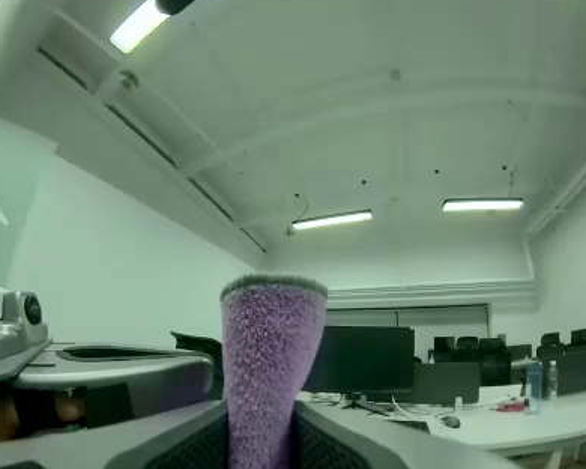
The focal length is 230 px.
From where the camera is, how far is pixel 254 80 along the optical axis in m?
2.279

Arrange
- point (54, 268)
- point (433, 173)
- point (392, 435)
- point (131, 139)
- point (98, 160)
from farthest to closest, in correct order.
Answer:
point (433, 173) > point (131, 139) > point (98, 160) > point (54, 268) > point (392, 435)

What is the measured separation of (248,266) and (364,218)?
2333 millimetres

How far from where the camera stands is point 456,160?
284.5cm

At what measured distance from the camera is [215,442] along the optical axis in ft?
0.211

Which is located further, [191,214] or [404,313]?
[404,313]

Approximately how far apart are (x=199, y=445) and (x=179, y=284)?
3038mm

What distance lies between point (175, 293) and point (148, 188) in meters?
1.428

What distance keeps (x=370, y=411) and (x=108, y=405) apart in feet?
4.378

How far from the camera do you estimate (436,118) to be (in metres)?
2.418

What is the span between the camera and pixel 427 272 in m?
3.708

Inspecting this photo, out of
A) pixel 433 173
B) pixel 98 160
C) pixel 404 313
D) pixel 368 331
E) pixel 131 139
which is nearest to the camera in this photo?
pixel 368 331

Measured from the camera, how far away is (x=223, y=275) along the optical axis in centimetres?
358.1

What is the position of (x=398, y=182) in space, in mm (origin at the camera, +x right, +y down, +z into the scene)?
(1572, -806, 3376)

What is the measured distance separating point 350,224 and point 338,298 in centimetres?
138.9

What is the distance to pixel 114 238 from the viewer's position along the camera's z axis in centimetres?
201.4

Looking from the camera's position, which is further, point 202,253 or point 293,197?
point 293,197

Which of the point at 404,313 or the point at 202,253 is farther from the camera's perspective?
the point at 404,313

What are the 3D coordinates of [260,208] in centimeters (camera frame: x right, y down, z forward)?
(-58.7, -49.5, 423.1)

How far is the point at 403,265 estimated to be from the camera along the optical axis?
3.923 m

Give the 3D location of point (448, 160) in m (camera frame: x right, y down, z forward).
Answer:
(2.087, -1.073, 2.878)

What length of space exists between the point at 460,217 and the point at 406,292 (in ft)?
5.350

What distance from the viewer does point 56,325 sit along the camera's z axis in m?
1.201
